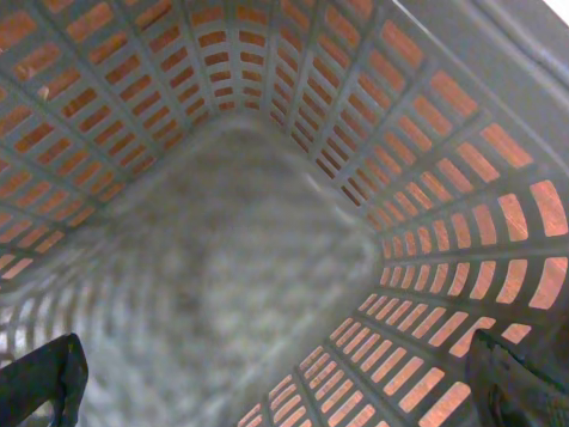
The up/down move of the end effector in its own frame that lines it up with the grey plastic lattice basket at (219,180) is 68 mm down.
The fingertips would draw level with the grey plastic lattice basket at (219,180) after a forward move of 299 mm.
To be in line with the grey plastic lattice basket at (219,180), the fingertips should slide 61 mm left.
